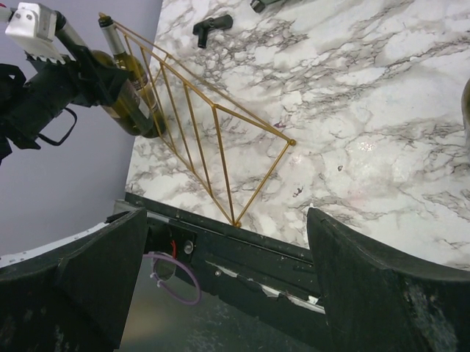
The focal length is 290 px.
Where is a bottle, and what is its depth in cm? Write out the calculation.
Position in the image: (126, 61)
Edge pixels: (99, 18), (160, 111)
Size in pixels = sqrt((160 - 99)^2 + (111 - 18)^2) = 111 px
True size: about 23.2 cm
Distance from the camera = focal length * true size / size in pixels = 290 * 23.2 / 111 = 60.6 cm
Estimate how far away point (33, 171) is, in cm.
72.0
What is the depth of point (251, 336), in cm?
51.9
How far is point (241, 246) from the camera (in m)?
0.565
